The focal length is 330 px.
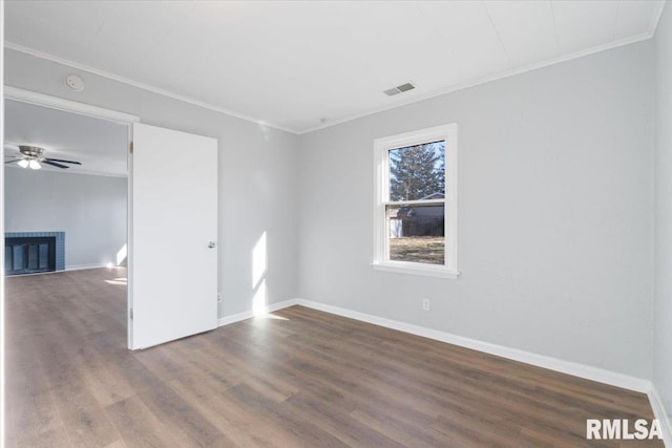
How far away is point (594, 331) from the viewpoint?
254cm

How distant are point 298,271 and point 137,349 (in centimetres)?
223

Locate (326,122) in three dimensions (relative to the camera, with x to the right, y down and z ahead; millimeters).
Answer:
(-133, -1358, 4344)

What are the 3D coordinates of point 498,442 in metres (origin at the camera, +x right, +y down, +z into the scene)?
(0.94, 1.26, 1.88)

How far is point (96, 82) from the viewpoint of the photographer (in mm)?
2926

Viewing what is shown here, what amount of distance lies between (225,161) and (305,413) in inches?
114

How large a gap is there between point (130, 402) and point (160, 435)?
1.68 ft

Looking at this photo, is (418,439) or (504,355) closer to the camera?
(418,439)

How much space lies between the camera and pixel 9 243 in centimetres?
731

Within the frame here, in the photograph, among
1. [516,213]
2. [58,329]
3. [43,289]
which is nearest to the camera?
[516,213]

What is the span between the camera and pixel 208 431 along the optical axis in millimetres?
1981

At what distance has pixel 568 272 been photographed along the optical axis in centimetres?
265

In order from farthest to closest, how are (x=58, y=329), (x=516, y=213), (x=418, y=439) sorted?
(x=58, y=329)
(x=516, y=213)
(x=418, y=439)

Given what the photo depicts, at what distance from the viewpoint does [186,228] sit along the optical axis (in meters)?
3.46

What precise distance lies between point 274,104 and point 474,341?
327cm

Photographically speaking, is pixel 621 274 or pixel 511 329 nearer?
pixel 621 274

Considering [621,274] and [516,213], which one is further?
[516,213]

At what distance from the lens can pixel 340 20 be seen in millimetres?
2219

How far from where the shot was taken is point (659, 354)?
213cm

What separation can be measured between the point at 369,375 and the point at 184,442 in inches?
54.6

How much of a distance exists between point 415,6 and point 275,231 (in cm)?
317

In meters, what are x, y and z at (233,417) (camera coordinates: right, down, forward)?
(-0.67, 1.26, 2.12)

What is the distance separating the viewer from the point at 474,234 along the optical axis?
3.14m
